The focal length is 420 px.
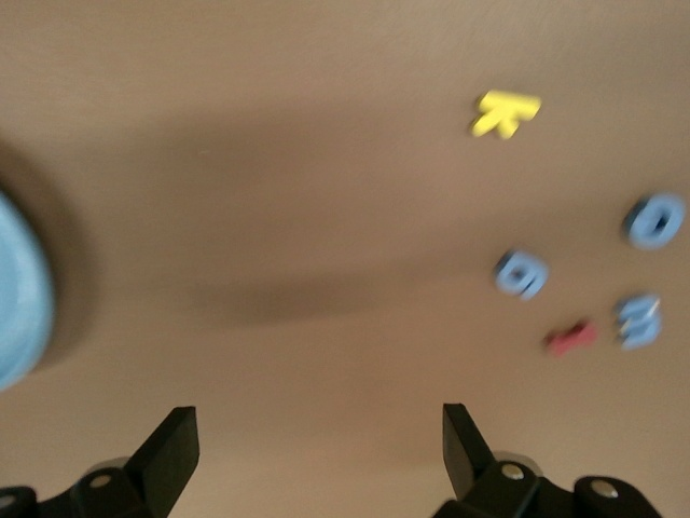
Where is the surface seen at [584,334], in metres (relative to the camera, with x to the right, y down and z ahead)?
(0.173, 0.053, 0.301)

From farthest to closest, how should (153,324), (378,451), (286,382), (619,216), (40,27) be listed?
1. (378,451)
2. (286,382)
3. (153,324)
4. (619,216)
5. (40,27)

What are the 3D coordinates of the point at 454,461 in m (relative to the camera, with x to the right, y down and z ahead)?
(0.034, 0.063, 0.131)

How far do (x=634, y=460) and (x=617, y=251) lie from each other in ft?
0.69

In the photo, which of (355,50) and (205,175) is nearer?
(355,50)

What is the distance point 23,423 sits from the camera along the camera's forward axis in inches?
13.23

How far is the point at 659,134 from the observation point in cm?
25.2

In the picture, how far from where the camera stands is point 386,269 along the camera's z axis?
0.28 meters

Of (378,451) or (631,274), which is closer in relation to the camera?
(631,274)

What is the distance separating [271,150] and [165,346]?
167 mm

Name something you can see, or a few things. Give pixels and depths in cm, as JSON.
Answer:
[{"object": "red letter", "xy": [569, 338], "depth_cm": 30.2}, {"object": "loose blue letters", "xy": [522, 273], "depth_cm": 28.3}]

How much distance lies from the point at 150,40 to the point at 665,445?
0.49 meters

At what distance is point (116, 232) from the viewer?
0.891 ft

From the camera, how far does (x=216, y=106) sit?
24.2cm

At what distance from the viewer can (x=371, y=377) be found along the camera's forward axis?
322 millimetres

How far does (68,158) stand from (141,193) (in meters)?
0.05

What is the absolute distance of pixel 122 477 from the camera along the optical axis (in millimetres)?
105

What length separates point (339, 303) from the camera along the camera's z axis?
0.30 meters
